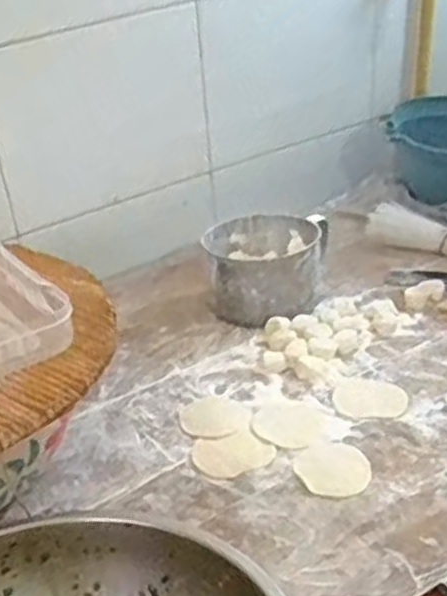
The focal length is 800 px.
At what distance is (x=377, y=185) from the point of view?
50.20 inches

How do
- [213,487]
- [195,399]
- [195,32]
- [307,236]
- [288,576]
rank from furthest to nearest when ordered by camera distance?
[195,32] > [307,236] > [195,399] > [213,487] > [288,576]

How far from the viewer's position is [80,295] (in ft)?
2.419

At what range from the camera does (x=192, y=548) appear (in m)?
0.535

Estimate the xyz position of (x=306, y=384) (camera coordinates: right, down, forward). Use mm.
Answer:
(87, 93, 844)

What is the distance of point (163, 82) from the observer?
119.2cm

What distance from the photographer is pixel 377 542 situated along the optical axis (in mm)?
648

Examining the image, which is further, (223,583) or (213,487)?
(213,487)

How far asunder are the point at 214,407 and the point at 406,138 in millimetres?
570

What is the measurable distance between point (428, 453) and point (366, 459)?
5.8cm

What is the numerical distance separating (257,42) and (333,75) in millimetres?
180

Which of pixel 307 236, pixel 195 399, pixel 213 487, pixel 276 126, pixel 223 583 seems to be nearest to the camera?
pixel 223 583

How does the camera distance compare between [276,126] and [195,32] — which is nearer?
[195,32]

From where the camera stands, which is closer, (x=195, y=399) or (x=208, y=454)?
(x=208, y=454)

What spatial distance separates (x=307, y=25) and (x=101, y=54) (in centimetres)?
33.5

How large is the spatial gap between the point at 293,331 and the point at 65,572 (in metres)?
0.421

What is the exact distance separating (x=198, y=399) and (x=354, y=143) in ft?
1.949

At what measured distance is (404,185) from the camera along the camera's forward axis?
123.4 centimetres

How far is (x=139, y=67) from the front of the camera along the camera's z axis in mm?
1174

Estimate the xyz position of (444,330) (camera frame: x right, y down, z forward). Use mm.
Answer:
(249, 39, 919)

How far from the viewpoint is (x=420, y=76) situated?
1414 mm

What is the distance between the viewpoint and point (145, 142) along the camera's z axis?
4.024 feet

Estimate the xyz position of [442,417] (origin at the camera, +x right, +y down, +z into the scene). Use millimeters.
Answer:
(214, 118, 785)
